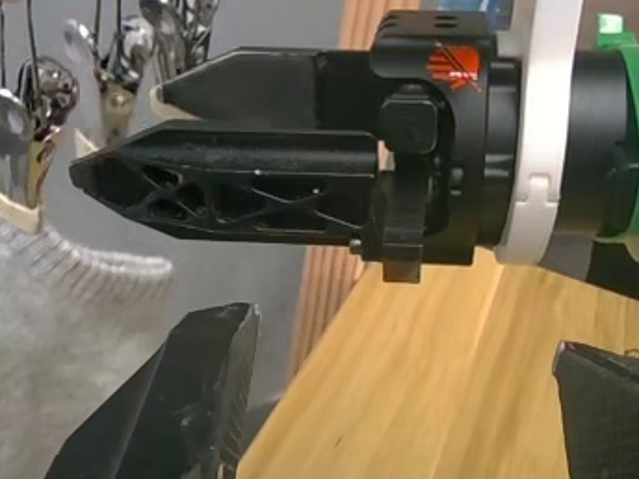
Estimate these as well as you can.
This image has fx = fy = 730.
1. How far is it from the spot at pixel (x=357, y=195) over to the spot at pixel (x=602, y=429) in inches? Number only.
3.4
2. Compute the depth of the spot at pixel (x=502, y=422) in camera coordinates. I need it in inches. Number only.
18.1
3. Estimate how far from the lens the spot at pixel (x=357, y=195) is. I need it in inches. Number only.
6.3
